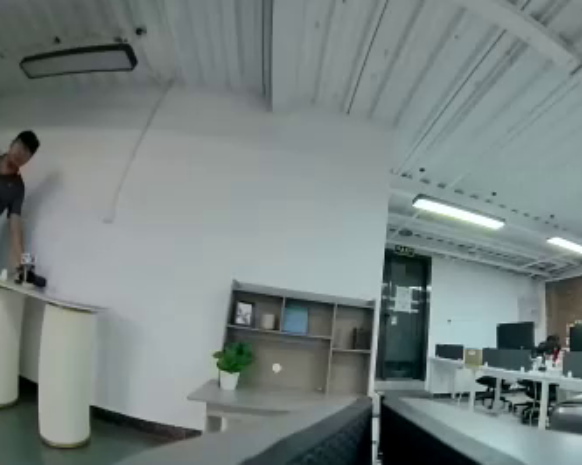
Operator: Between the surface at (315, 189) and the plant at (233, 364), how far is it? Tell me briefly.
Robot: approx 1.2 m
Operator: Between the surface at (294, 266) and the wall shelf at (301, 338), how far is it? Tell me briefly.
Robot: approx 0.4 m
Operator: Between the surface at (163, 324) and the surface at (542, 100), how far is it? Tell me briefly.
Robot: approx 2.9 m
Operator: Between the surface at (133, 214) and the surface at (252, 165), how far is it? Tell me briefly.
Robot: approx 0.8 m
Operator: Which has the larger distance to the camera, the wall shelf at (301, 338) or the plant at (233, 364)? Tell me briefly.
Robot: The wall shelf is more distant.
Operator: depth of the surface at (294, 266)
Tell me briefly.
Robot: Roughly 1.6 m.
